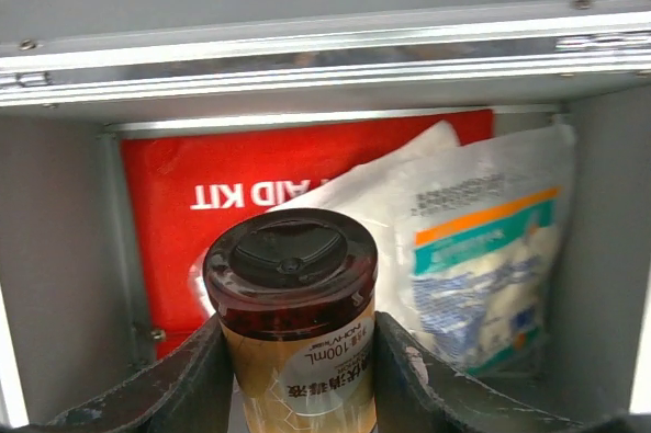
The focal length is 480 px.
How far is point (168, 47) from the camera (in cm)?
13.6
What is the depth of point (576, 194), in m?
0.216
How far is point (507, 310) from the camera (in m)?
0.226
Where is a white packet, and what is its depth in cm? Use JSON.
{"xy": [484, 202], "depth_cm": 20.0}
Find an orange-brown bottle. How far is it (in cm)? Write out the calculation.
Pixel: (290, 263)
Edges: (229, 352), (371, 354)
Span in pixels = √((371 - 229)² + (354 - 352)²) = 142 px
True span ≈ 3.8 cm
Depth = focal length × true span / span in pixels = 480 × 3.8 / 142 = 12.8 cm
